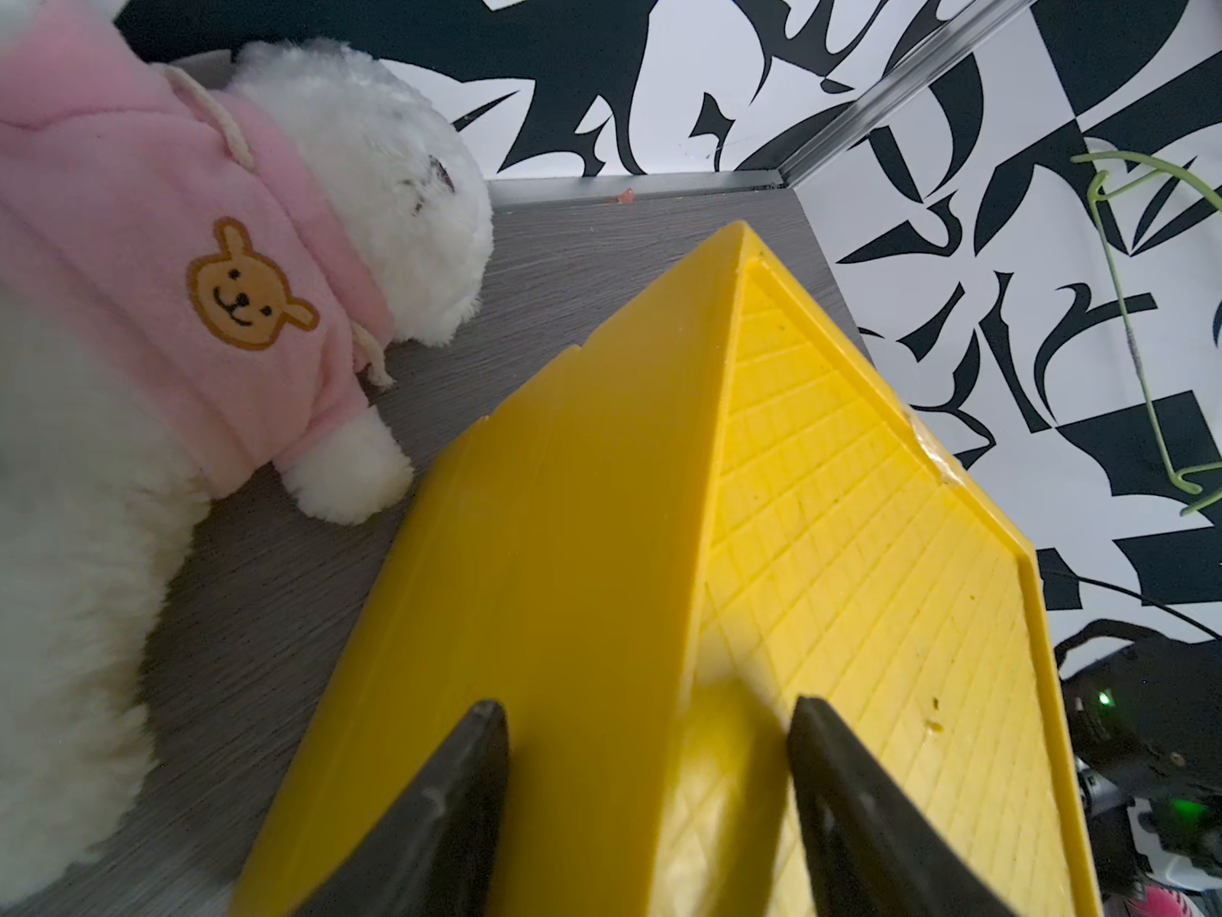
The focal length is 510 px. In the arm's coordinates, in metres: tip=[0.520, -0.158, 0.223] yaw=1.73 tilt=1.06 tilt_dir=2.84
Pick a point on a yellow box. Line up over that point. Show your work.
Yellow box: at (699, 539)
Going straight down, the gripper lands at: (640, 730)
Error right in the picture ~ -0.003 m
Error up in the picture ~ 0.029 m
Picture right, in the arm's axes = (cos(yaw), sin(yaw)) = (cos(1.73), sin(1.73)) = (-0.159, 0.987)
Picture up, in the arm's axes = (-sin(yaw), cos(yaw)) = (-0.987, -0.159)
Move = error right * picture right + error up * picture up = -0.003 * (-0.159, 0.987) + 0.029 * (-0.987, -0.159) = (-0.028, -0.008) m
Target = tip + move = (0.520, -0.158) + (-0.028, -0.008) = (0.492, -0.166) m
Distance to move = sqrt((-0.028)**2 + (-0.008)**2) = 0.029 m
Lined up before the move (within 0.02 m)? 0.029 >= 0.02, so no
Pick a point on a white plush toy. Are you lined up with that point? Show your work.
White plush toy: at (165, 253)
Going straight down, the gripper lands at: (640, 730)
Error right in the picture ~ -0.106 m
Error up in the picture ~ 0.117 m
Picture right, in the arm's axes = (cos(yaw), sin(yaw)) = (cos(1.73), sin(1.73)) = (-0.159, 0.987)
Picture up, in the arm's axes = (-sin(yaw), cos(yaw)) = (-0.987, -0.159)
Move = error right * picture right + error up * picture up = -0.106 * (-0.159, 0.987) + 0.117 * (-0.987, -0.159) = (-0.099, -0.123) m
Target = tip + move = (0.520, -0.158) + (-0.099, -0.123) = (0.421, -0.281) m
Distance to move = sqrt((-0.099)**2 + (-0.123)**2) = 0.158 m
Lined up (within 0.02 m)? 0.158 >= 0.02, so no
